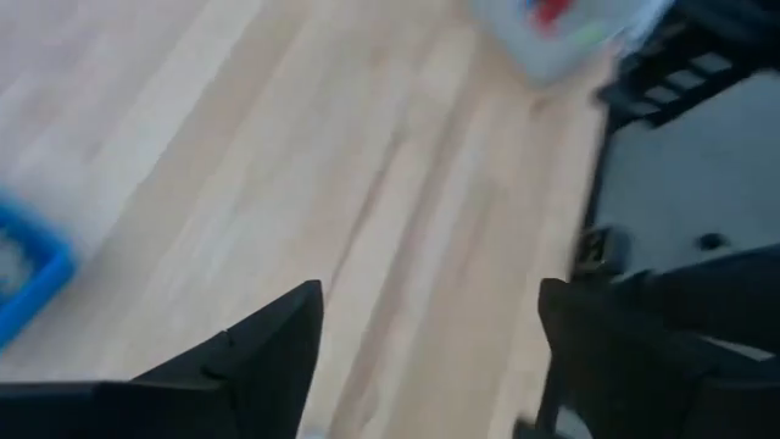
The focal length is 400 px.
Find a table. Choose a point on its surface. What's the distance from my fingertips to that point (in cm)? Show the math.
Where the fingertips would meet: at (429, 293), depth ≈ 11.0 cm
Table: at (427, 306), depth ≈ 37.5 cm
Forward = object depth − fingertip depth = 37.5 − 11.0 = 26.5 cm
Right of the fingertips ≈ 2.2 cm
Down from the fingertips ≈ 5.9 cm
Distance = √(forward² + right² + down²) = √(26.5² + 2.2² + 5.9²) = 27.2 cm
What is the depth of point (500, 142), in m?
0.45
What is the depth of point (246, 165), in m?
0.37
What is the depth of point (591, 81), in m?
0.51
